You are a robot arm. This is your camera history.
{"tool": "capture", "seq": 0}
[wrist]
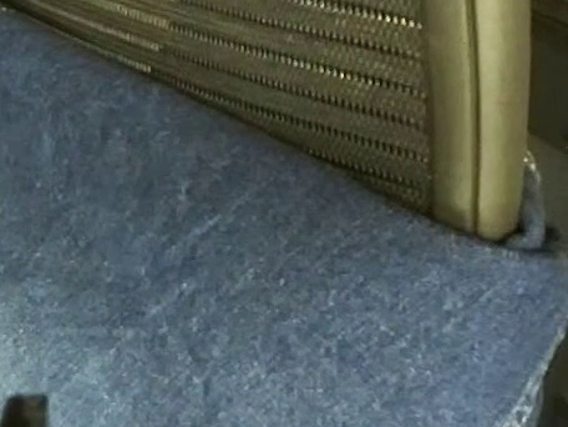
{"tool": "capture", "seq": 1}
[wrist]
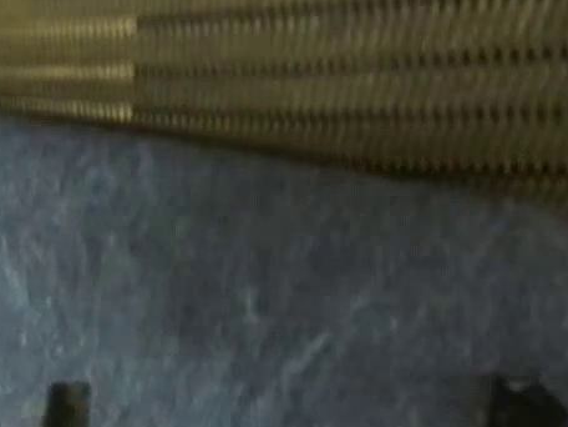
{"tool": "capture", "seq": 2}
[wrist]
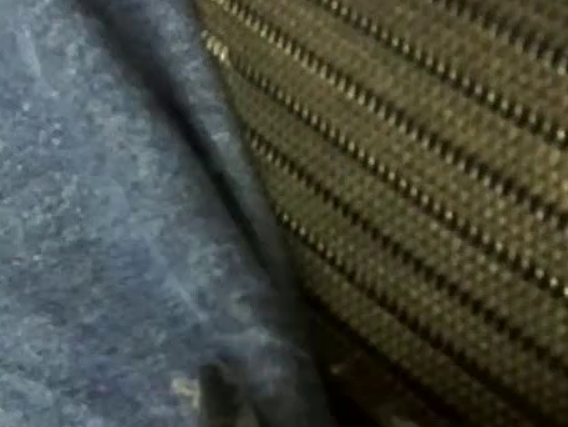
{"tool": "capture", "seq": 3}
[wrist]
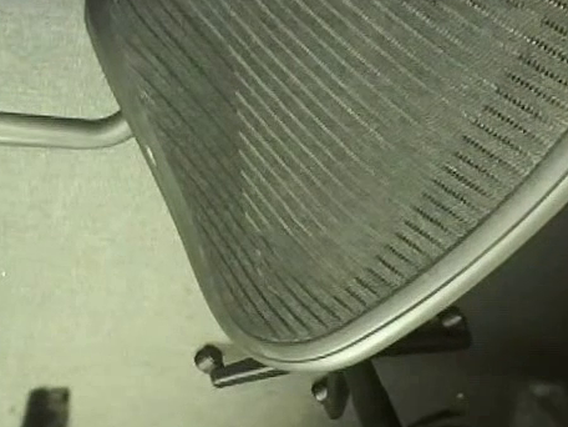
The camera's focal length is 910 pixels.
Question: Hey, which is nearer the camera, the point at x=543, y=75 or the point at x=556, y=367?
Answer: the point at x=543, y=75

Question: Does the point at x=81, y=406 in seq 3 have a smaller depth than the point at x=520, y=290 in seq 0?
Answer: no

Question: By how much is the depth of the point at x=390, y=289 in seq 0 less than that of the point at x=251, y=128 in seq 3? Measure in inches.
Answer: 11.0 in

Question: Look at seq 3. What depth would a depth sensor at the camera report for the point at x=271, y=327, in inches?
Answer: roughly 21.9 in

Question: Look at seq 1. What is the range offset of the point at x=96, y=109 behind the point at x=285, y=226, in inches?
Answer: roughly 1.5 in

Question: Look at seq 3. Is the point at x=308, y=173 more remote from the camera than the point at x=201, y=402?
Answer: no

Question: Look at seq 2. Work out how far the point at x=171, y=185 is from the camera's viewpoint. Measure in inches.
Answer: roughly 6.8 in

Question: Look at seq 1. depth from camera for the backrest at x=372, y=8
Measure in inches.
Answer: roughly 6.4 in

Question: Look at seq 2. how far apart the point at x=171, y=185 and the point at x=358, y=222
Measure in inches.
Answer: roughly 1.4 in

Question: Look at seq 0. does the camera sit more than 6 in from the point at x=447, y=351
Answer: yes

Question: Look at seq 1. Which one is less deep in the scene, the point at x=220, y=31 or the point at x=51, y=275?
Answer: the point at x=220, y=31

